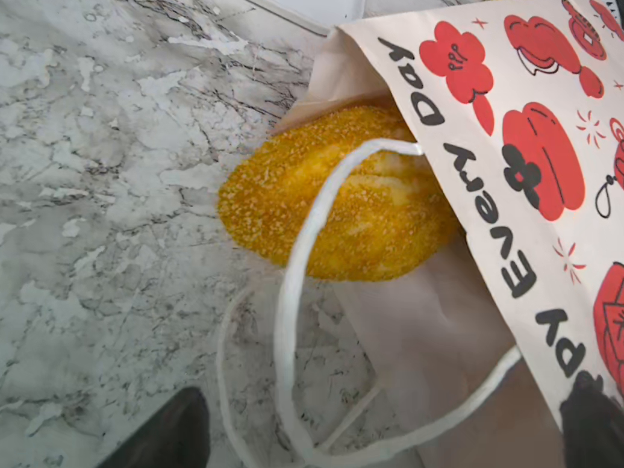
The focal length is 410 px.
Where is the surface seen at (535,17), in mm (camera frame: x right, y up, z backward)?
(138, 124, -217)

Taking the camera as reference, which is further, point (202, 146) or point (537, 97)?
point (202, 146)

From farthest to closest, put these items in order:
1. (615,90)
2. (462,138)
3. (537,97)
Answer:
(615,90) → (537,97) → (462,138)

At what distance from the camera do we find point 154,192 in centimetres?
22.9

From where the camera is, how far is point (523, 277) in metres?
0.151

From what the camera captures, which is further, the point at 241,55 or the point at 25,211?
the point at 241,55

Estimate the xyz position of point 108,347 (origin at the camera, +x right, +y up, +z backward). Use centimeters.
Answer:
(-8.7, -4.5, -20.5)

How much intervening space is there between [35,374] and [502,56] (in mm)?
249

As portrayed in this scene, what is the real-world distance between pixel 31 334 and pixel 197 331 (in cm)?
6.3

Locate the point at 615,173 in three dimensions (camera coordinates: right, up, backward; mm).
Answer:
(169, 31, -197)

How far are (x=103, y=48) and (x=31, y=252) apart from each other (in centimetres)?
10.9

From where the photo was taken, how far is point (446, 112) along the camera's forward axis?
0.165 m

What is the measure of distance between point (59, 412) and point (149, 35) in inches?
7.31

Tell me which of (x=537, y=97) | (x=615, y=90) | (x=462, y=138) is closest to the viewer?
(x=462, y=138)

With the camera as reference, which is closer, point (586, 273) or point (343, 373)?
point (586, 273)

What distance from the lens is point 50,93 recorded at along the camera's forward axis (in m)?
0.224

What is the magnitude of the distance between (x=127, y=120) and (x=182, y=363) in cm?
12.1

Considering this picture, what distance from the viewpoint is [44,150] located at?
0.217 meters

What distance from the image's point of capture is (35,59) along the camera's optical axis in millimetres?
226

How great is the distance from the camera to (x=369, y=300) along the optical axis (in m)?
0.255

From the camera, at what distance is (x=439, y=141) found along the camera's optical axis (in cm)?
15.4

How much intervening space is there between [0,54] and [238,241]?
0.469ft

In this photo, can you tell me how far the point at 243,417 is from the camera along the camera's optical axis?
0.215m
